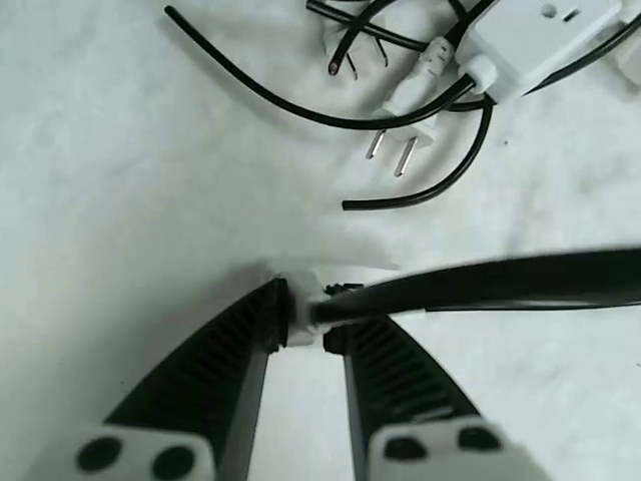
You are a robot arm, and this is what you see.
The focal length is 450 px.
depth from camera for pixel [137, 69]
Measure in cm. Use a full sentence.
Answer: The camera sees pixel [137, 69] at a depth of 17.5 cm.
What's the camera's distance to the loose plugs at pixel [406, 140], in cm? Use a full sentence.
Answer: The loose plugs at pixel [406, 140] lies at roughly 17.1 cm from the camera.
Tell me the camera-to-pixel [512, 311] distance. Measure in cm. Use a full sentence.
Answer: In camera coordinates, pixel [512, 311] has a depth of 16.5 cm.
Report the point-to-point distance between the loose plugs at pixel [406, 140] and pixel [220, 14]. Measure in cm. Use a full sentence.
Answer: Going straight from the loose plugs at pixel [406, 140] to pixel [220, 14] covers 8.7 cm.
